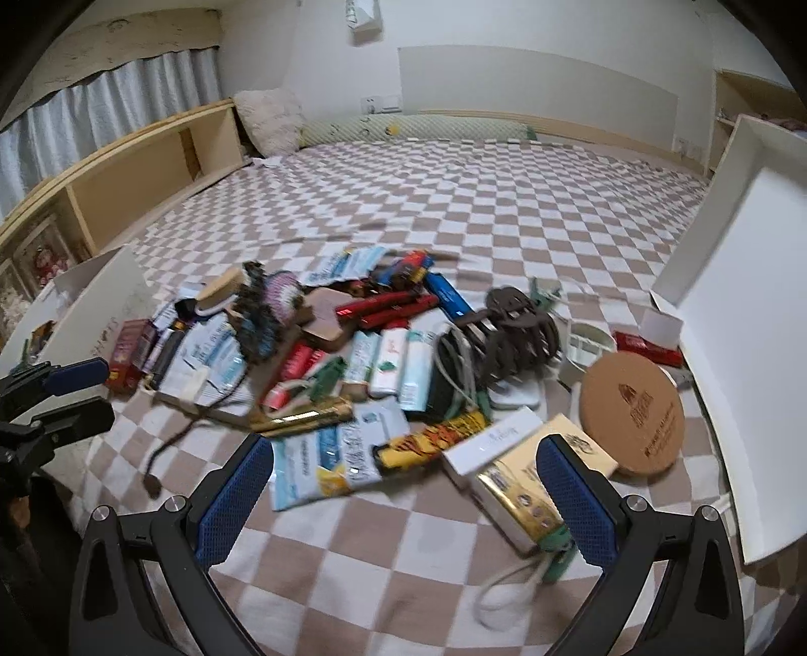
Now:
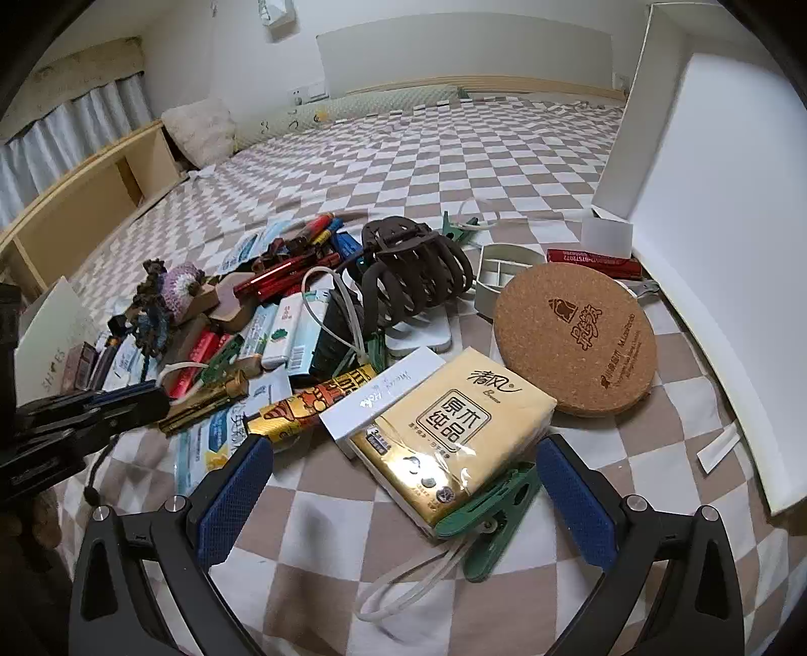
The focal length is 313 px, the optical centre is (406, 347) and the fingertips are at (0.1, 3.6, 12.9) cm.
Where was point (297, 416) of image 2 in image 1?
[425, 452]
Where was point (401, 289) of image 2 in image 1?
[513, 355]
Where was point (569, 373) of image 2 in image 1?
[625, 443]
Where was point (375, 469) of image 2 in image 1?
[495, 500]
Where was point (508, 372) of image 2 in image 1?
[587, 437]
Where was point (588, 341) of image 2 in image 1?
[641, 420]
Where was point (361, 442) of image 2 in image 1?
[486, 480]
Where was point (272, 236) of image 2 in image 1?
[370, 262]
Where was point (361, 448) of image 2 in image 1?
[487, 485]
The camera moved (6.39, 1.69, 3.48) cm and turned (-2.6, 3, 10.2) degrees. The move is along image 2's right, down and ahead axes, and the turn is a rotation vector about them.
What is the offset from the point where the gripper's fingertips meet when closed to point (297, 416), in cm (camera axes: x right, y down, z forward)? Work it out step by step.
In image 1: (425, 452)
Lens distortion: small
With the camera's turn undone = (425, 452) rotated by (2.6, -3, -10.2) degrees = (425, 433)
Disparity in x = 425 - 297 = 128 px
Pixels from centre = 425 - 406 = 19 px
Depth = (focal length × move right - pixels from centre × move ahead) / disparity = (313 × 6.39 - 19 × 3.48) / 128 = (2000.07 - 66.12) / 128 = 1933.95 / 128 = 15.1 cm
Right of the camera ≈ -5.6 cm
Down from the camera ≈ 3.6 cm
Offset = (right, down, depth) - fingertips = (-5.6, 3.6, 15.1) - (0.1, 3.6, 12.9) = (-5.7, 0.0, 2.2) cm
Is that point where the fingertips would close? no
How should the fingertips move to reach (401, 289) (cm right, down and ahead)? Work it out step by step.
In image 1: (513, 355)
Lens distortion: small
With the camera's turn undone = (513, 355) rotated by (2.6, -3, -10.2) degrees = (494, 324)
Disparity in x = 494 - 401 = 93 px
Pixels from centre = 494 - 406 = 88 px
Depth = (focal length × move right - pixels from centre × move ahead) / disparity = (313 × 6.39 - 88 × 3.48) / 93 = (2000.07 - 306.24) / 93 = 1693.83 / 93 = 18.2 cm
Right of the camera = (x - centre x) × depth / focal length = (401 - 406) × 18.2 / 313 = -0.3 cm
Down from the camera = (y - centre y) × depth / focal length = (289 - 347) × 18.2 / 313 = -3.4 cm
Offset = (right, down, depth) - fingertips = (-0.3, -3.4, 18.2) - (0.1, 3.6, 12.9) = (-0.4, -7.0, 5.3) cm
Is that point where the fingertips would close? no
